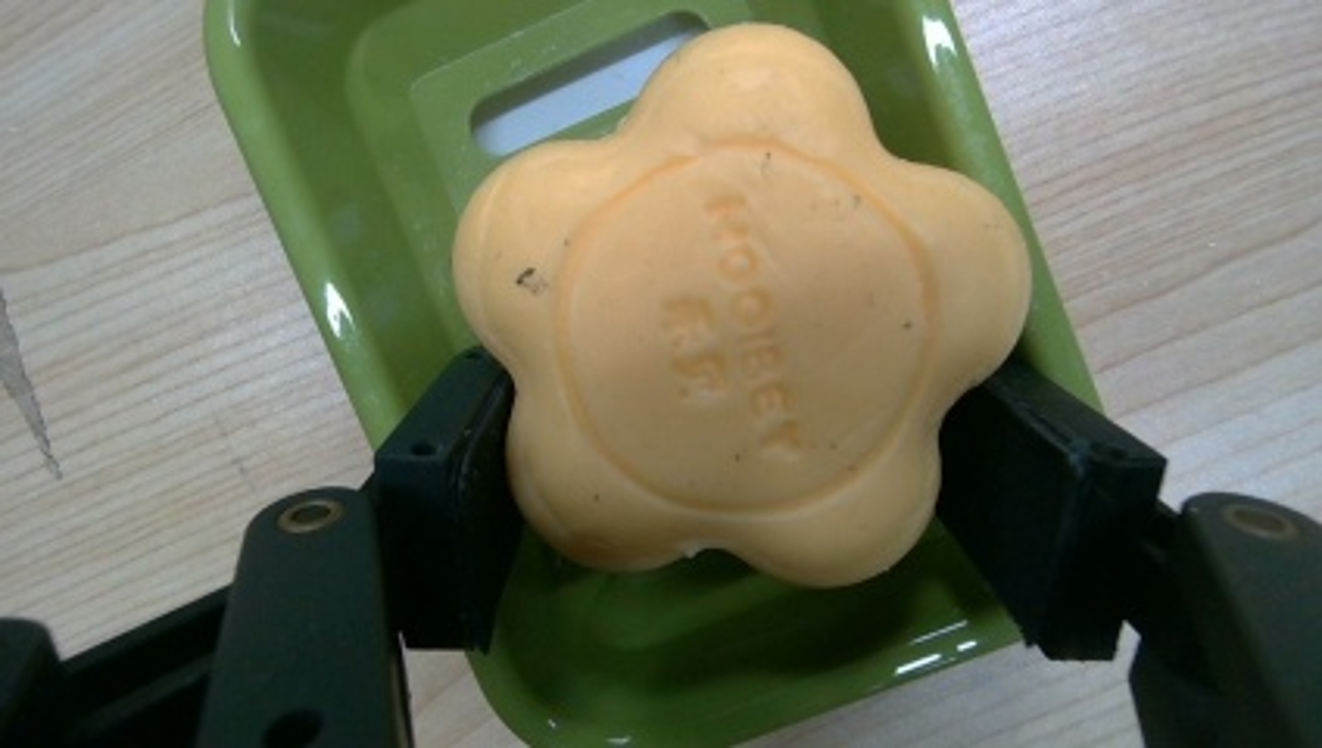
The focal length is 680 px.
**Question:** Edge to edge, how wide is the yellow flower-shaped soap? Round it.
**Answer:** approx. 2 inches

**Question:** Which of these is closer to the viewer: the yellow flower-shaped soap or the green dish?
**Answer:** the yellow flower-shaped soap

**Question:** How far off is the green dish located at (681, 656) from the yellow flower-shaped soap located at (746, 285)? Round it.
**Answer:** approx. 3 inches

